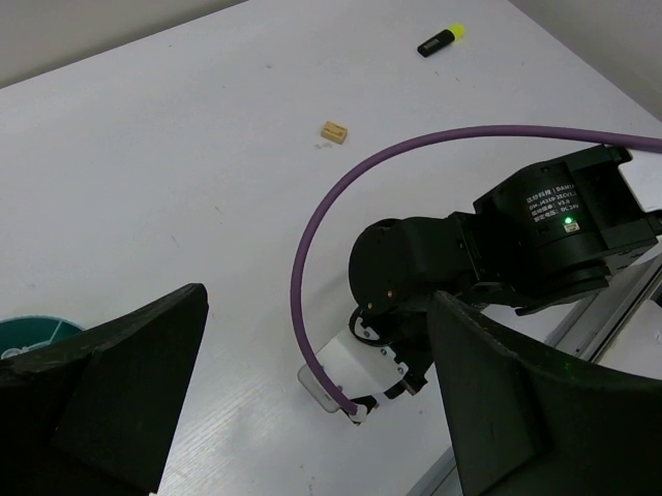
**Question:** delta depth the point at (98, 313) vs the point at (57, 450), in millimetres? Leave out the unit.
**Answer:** 361

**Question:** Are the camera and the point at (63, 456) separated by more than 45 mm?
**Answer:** yes

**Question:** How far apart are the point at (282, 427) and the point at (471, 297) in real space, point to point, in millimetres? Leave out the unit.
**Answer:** 256

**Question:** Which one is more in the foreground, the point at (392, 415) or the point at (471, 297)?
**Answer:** point at (471, 297)

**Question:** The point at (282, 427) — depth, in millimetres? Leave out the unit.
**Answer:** 414

